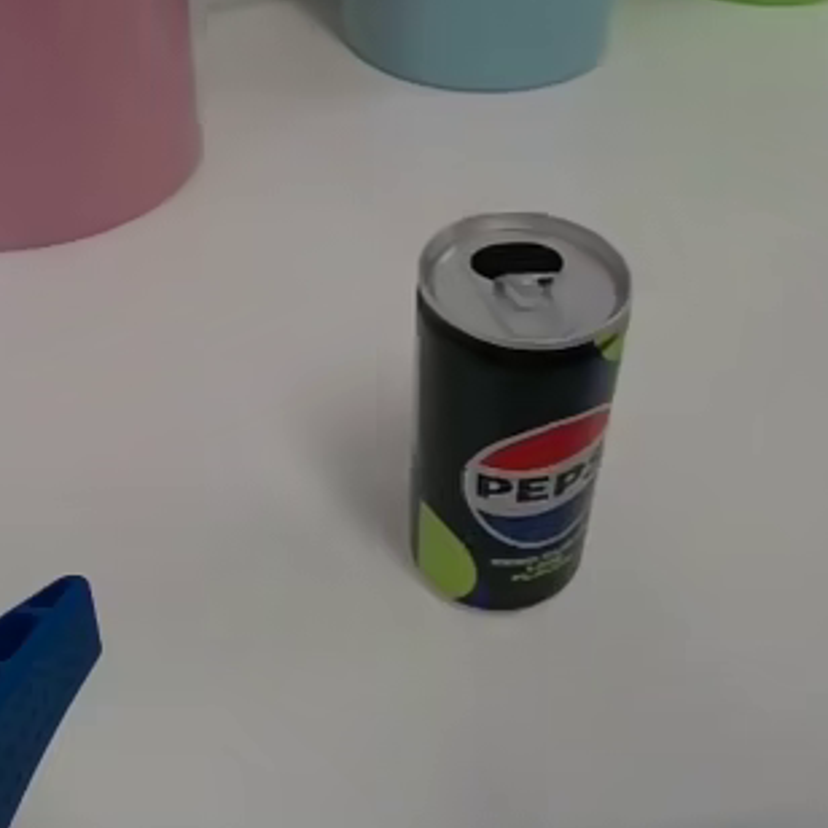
the can near (517, 345) real-world length	110mm
estimated width of the can near (517, 345)	48mm
camera depth of the can near (517, 345)	237mm
